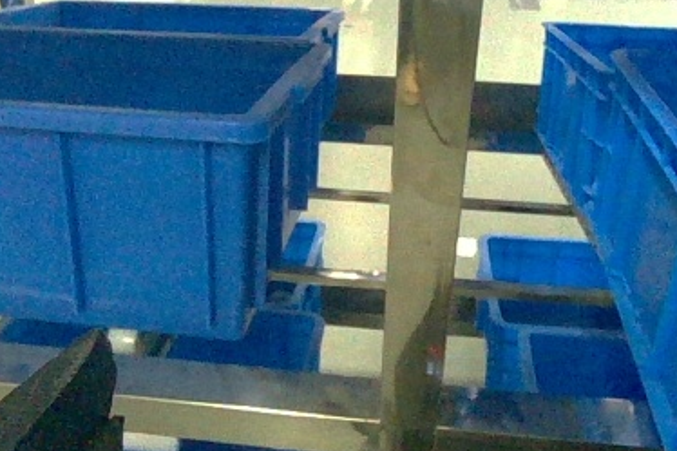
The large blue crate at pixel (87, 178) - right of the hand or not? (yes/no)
No
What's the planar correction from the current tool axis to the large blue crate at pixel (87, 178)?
Left: 189 millimeters, then down: 185 millimeters.
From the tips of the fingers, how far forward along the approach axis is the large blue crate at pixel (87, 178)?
Approximately 356 millimeters.
